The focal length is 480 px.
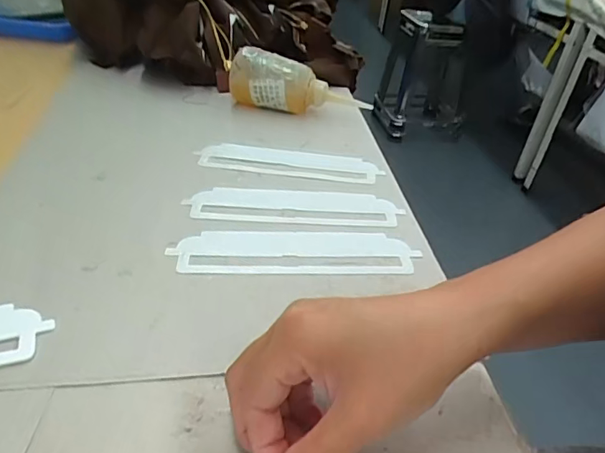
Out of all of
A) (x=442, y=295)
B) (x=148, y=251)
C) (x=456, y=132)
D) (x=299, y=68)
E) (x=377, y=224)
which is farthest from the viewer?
(x=456, y=132)

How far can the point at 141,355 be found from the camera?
291 mm

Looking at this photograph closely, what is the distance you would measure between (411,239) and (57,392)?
0.893 feet

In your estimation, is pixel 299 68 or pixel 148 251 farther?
pixel 299 68

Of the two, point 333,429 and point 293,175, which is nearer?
point 333,429

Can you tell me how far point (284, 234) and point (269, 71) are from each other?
25.2cm

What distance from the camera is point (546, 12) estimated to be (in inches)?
68.47

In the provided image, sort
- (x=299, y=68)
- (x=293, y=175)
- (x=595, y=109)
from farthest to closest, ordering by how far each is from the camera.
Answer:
(x=595, y=109)
(x=299, y=68)
(x=293, y=175)

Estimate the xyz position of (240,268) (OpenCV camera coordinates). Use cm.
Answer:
(-4.6, 3.1, 35.8)

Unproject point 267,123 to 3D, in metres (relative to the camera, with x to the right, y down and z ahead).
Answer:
(-0.041, -0.121, 0.571)

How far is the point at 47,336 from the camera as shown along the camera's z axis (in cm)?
29.6

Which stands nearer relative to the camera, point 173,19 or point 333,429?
point 333,429

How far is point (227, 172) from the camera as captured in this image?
47.2cm

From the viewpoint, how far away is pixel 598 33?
4.997 ft

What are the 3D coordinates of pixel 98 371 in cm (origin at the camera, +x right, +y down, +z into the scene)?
(-11.8, 8.4, 28.0)

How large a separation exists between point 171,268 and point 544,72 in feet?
5.833

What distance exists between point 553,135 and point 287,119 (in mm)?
1423

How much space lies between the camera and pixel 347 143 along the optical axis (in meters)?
0.540

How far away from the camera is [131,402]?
0.267 meters

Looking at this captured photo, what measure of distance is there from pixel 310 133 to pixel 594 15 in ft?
4.840

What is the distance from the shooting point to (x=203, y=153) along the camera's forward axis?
1.618 ft

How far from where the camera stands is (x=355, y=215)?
42.2 centimetres

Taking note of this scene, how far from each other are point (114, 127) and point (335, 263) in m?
0.294
